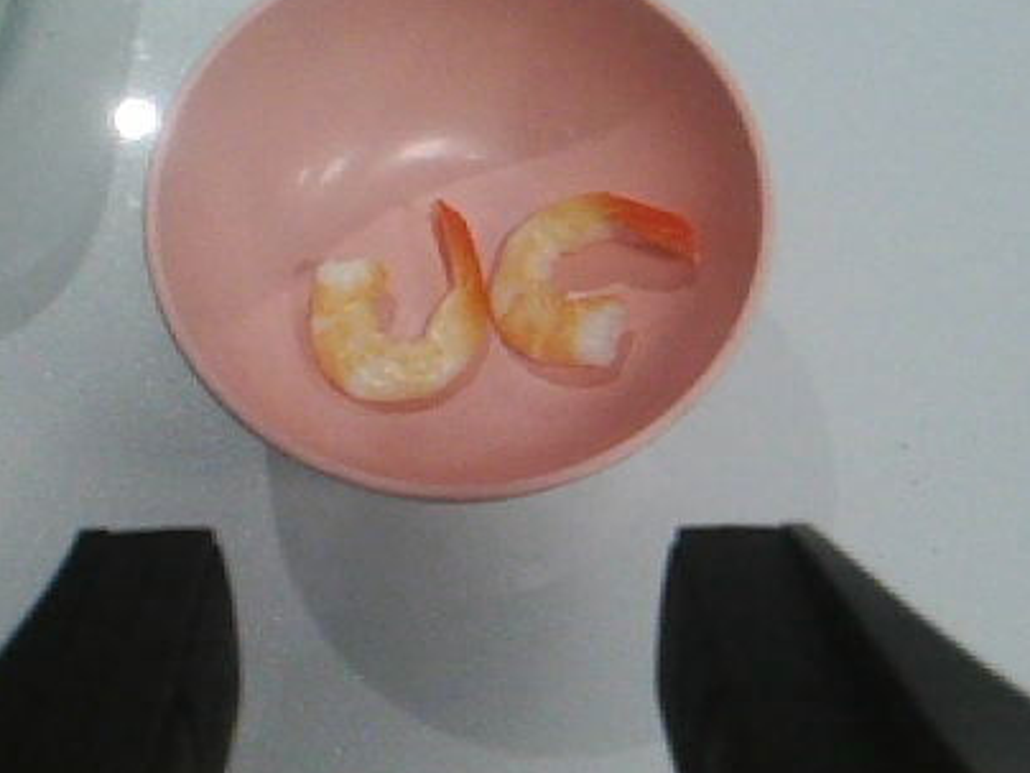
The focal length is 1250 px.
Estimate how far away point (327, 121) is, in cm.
32.1
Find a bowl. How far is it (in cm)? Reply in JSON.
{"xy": [495, 77], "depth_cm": 32.5}
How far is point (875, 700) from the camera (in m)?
0.087
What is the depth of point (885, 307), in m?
0.324
